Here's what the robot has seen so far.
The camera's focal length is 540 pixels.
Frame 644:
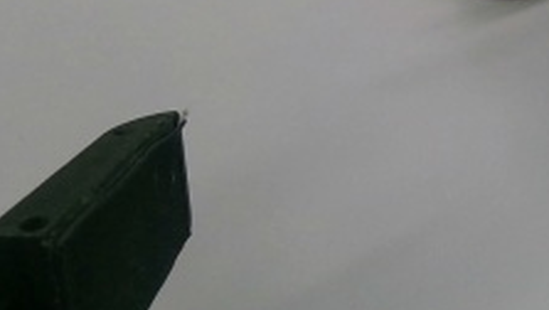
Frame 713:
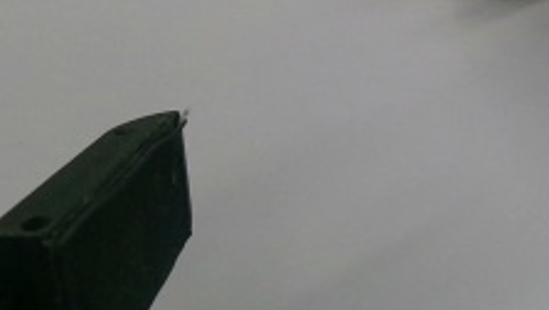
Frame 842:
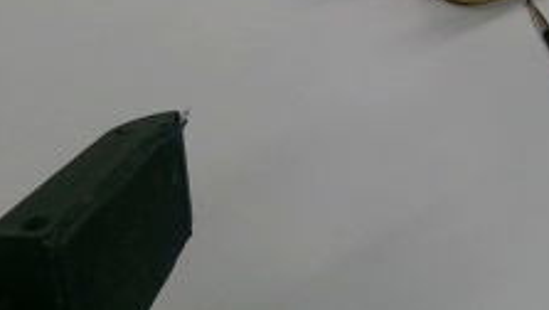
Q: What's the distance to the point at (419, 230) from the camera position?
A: It's about 218 millimeters away.
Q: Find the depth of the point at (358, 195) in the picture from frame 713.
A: Maybe 227 millimeters.
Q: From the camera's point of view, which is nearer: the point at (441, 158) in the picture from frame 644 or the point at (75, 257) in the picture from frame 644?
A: It's the point at (75, 257) in the picture from frame 644.
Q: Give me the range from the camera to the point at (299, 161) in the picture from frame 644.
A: Approximately 241 millimeters.
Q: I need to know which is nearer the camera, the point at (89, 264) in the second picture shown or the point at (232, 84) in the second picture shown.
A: The point at (89, 264) in the second picture shown is the nearer one.
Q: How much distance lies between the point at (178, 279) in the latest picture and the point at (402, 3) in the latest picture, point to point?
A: That's roughly 210 millimeters.
